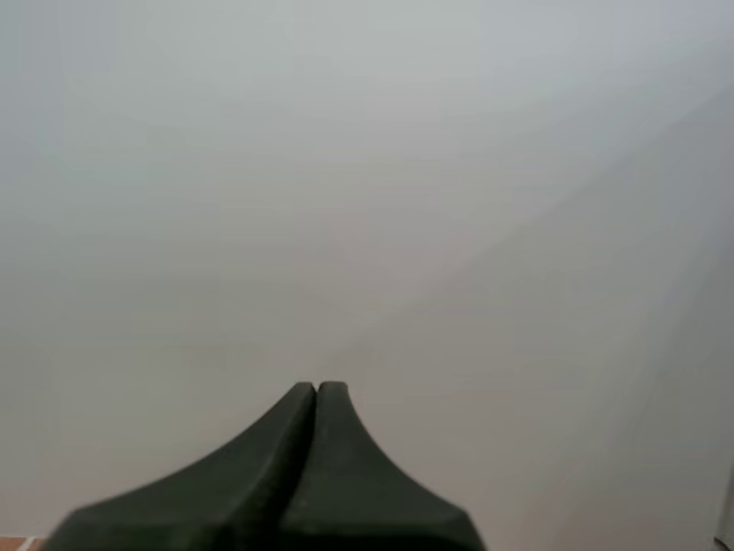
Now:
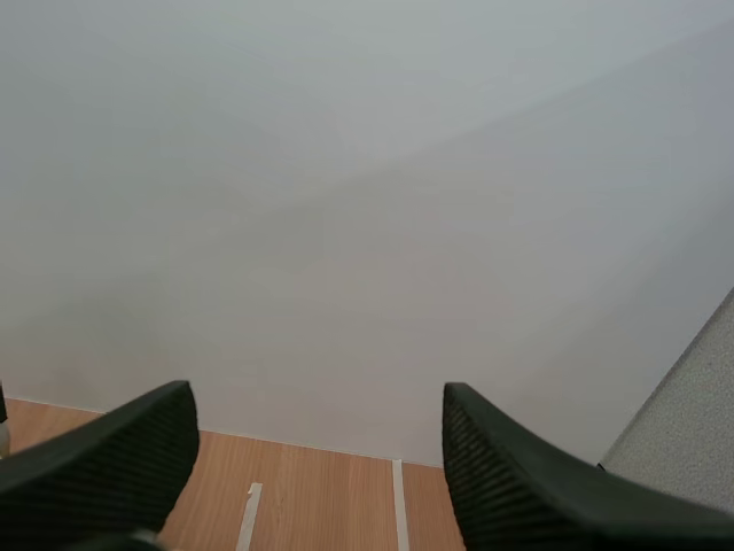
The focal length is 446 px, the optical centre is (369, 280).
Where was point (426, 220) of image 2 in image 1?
[468, 319]
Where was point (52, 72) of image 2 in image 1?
[182, 265]
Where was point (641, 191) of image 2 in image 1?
[642, 260]
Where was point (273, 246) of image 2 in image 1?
[349, 362]
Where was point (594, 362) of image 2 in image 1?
[659, 419]
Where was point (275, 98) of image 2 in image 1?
[335, 250]
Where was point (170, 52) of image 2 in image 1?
[259, 235]
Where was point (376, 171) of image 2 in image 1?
[420, 288]
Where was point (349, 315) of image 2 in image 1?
[420, 411]
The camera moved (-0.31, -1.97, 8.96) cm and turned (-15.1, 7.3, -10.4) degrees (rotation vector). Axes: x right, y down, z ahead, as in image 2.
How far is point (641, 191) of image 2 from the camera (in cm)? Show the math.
In image 1: (642, 260)
Lens distortion: small
With the camera's turn undone = (642, 260) rotated by (15.1, -7.3, 10.4) degrees = (586, 188)
Parallax in x = 586 − 641 = -55 px
Pixels from centre = 586 − 369 = 217 px
Depth = (focal length × move right − pixels from centre × move ahead) / parallax = (446 × (-0.31) − 217 × 8.96) / (-55) = (-138.26 − 1944.32) / (-55) = -2082.58 / (-55) = 37.9 cm
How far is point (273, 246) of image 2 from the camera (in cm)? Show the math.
In image 1: (349, 362)
Lens distortion: small
With the camera's turn undone = (349, 362) rotated by (15.1, -7.3, 10.4) degrees = (288, 234)
Parallax in x = 288 − 273 = 15 px
Pixels from centre = 288 − 369 = -81 px
Depth = (focal length × move right − pixels from centre × move ahead) / parallax = (446 × (-0.31) − (-81) × 8.96) / 15 = (-138.26 − (-725.76)) / 15 = 587.5 / 15 = 39.2 cm
